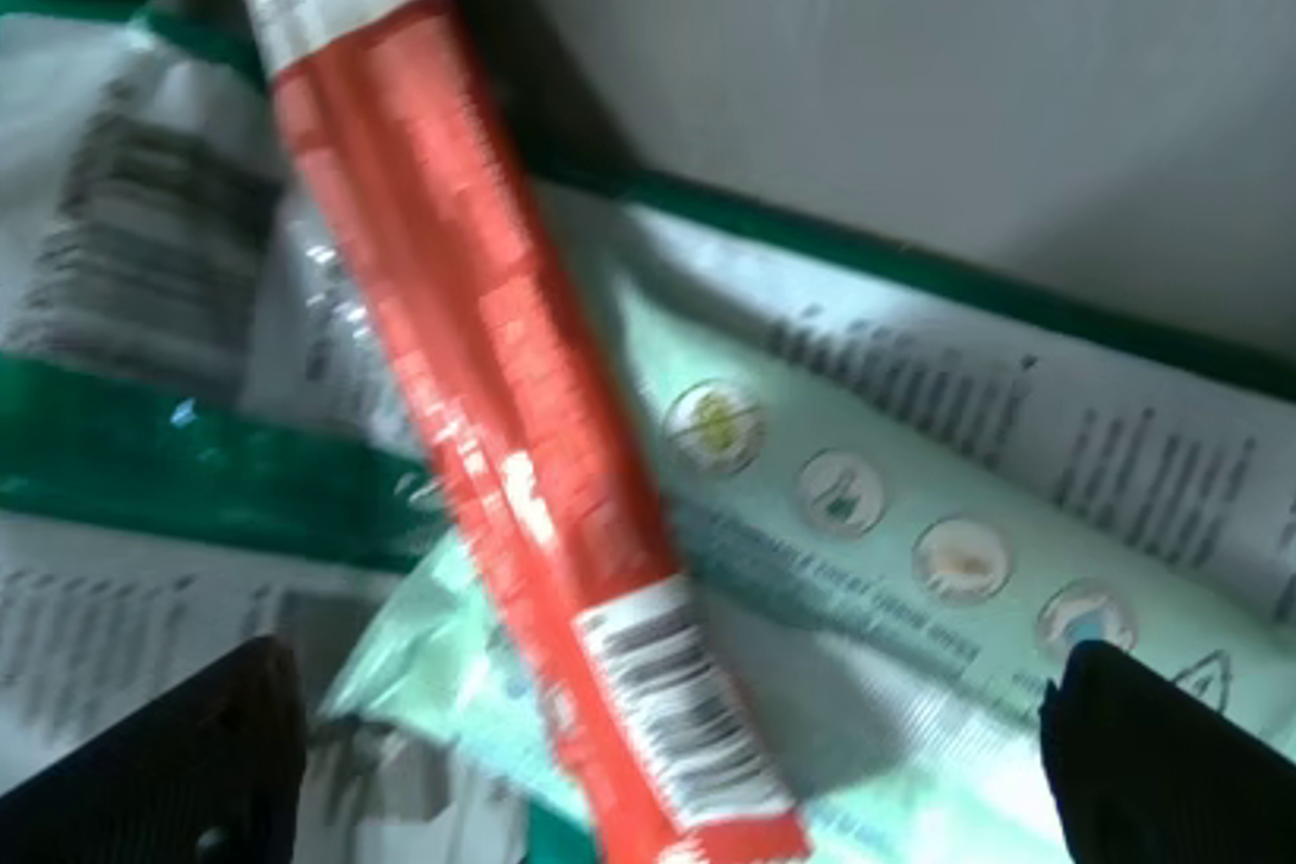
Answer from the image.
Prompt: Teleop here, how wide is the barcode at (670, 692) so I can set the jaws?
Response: 0.6 inches.

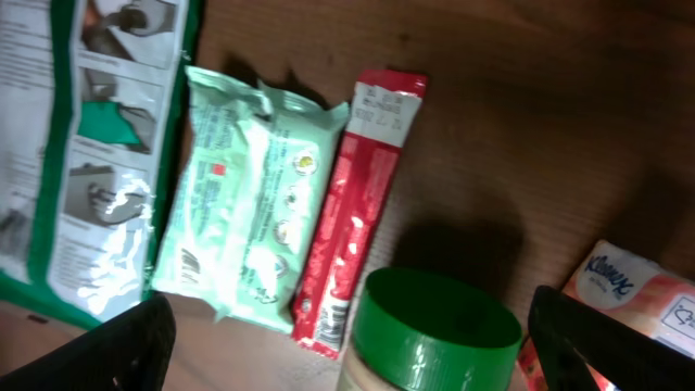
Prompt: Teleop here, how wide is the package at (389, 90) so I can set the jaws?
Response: 1.1 inches.

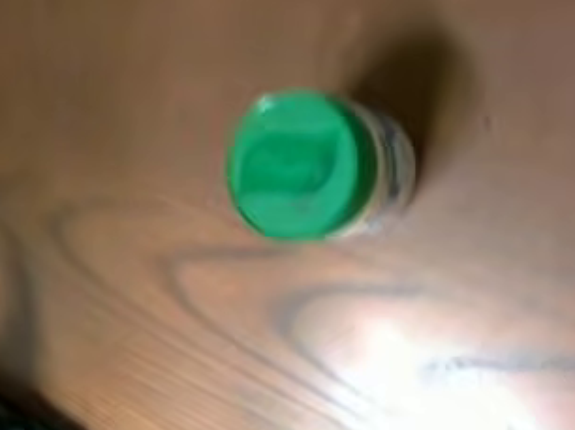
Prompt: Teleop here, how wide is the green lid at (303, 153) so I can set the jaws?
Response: 2.6 inches.

